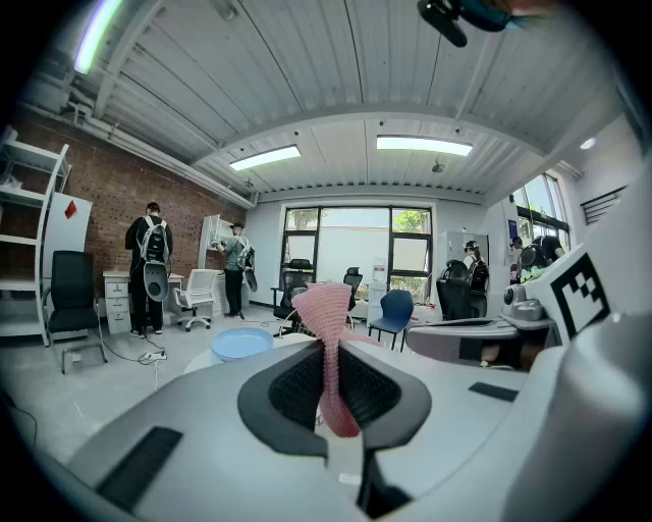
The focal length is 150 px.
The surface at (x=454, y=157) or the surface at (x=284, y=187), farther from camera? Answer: the surface at (x=284, y=187)
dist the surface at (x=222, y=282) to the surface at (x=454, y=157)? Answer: 4.44 meters
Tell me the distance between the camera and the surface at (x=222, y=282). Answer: 2.52 meters
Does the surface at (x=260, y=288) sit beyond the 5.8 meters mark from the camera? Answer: no
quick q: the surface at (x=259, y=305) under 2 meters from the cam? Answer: no
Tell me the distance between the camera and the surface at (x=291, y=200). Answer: 3.46 meters
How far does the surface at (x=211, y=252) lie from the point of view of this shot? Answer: 2.72 meters
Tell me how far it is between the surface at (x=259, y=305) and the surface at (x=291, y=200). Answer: 2.62 meters
